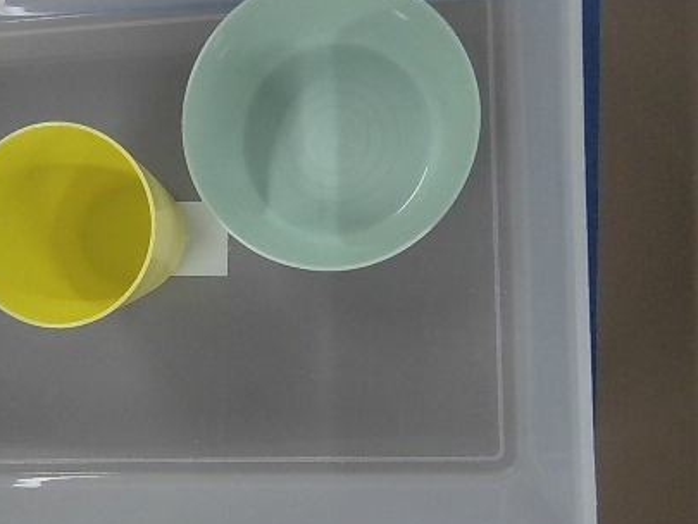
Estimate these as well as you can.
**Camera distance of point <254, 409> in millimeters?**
370 mm

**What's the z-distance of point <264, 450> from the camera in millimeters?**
369 mm

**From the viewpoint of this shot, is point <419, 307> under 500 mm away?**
yep

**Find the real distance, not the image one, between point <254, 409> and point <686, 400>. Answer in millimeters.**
192 mm

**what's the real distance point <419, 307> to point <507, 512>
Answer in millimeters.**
97 mm

